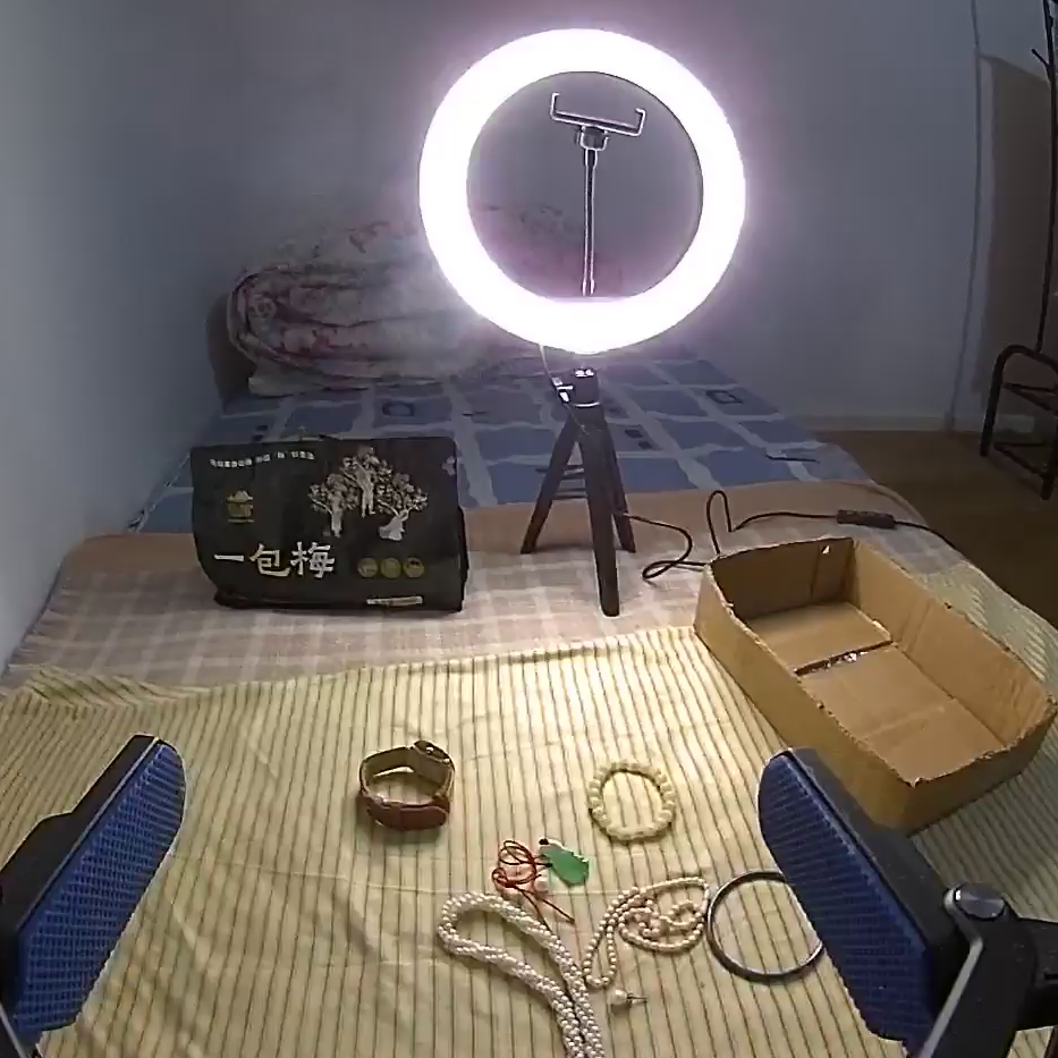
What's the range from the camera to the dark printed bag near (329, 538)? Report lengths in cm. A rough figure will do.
58

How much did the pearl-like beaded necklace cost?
I can't tell its price from the photo.

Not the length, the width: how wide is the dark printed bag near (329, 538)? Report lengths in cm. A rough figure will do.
15

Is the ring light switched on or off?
Switched on

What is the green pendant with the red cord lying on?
The yellow striped cloth

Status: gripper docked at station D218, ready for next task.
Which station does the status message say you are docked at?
Station D218

